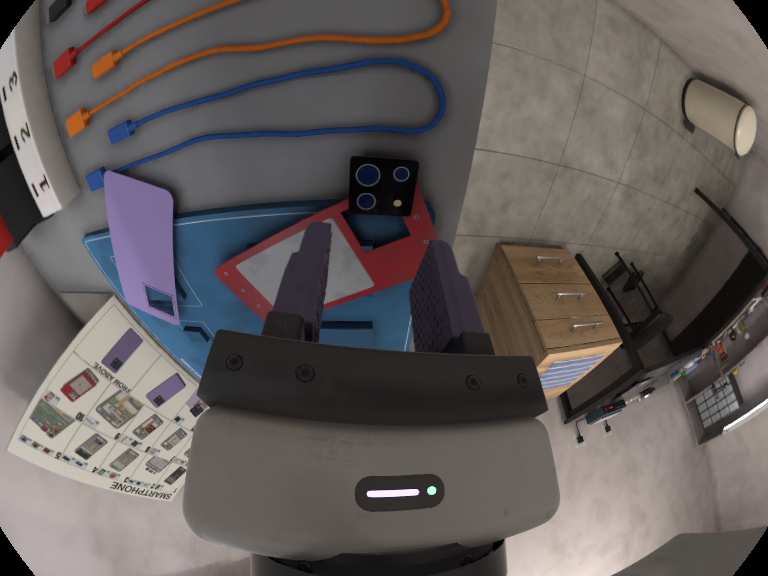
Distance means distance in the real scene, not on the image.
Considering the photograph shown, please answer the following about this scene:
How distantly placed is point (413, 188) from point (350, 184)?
0.035 metres

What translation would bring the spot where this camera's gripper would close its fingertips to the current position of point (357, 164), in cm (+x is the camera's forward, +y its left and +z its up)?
(0.3, 0.9, 5.2)

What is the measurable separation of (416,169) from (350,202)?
1.64 inches

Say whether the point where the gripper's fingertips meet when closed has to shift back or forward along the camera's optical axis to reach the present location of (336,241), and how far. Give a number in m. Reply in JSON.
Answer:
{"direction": "forward", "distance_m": 0.040}

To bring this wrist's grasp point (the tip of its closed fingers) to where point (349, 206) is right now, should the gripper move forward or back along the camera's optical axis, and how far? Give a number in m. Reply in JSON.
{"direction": "forward", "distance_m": 0.021}

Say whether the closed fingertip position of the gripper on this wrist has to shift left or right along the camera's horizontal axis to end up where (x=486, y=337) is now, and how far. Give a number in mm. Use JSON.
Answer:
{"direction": "right", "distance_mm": 39}

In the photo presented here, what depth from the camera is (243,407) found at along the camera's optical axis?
0.168ft

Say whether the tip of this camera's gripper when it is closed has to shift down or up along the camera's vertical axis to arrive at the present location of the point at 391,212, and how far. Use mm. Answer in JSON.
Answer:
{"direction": "up", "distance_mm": 32}

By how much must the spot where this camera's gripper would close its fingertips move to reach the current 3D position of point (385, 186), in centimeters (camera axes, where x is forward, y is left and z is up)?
(1.3, -0.5, 4.3)

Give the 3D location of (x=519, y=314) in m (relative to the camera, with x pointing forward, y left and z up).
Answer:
(0.977, -0.532, -0.104)

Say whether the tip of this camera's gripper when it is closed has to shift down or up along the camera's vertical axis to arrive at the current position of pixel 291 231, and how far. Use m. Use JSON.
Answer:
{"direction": "up", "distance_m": 0.023}

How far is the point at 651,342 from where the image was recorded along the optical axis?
1.562 meters

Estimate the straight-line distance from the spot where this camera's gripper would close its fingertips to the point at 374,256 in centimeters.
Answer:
5.1

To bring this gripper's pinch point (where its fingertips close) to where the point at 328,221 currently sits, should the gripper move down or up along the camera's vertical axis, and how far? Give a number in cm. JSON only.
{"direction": "up", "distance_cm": 2.7}

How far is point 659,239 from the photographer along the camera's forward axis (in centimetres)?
112.4

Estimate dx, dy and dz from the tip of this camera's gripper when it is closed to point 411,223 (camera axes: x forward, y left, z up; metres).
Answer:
(0.034, -0.021, 0.027)

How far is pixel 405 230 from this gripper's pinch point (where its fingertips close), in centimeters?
5.4

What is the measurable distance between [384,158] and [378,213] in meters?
0.034

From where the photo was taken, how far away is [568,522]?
815 millimetres

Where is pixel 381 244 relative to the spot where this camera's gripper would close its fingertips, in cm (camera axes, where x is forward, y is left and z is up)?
(5.3, -0.3, 1.7)
